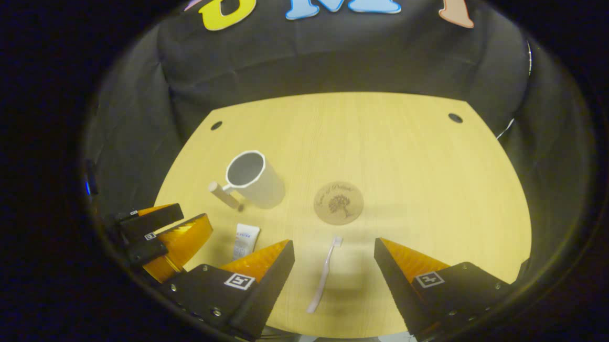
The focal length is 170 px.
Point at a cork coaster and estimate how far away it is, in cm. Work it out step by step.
Position in the image: (339, 198)
Opposite edges: (314, 202), (363, 202)
Apparent span = 363 − 314 = 49 px
Physical span ≈ 8.5 cm
Depth = focal length × physical span ÷ apparent span = 170 × 8.5 ÷ 49 = 29.5 cm
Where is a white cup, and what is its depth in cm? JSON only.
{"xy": [262, 192], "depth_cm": 26.1}
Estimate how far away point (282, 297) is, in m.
0.20
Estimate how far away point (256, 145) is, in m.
0.44
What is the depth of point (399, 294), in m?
0.08
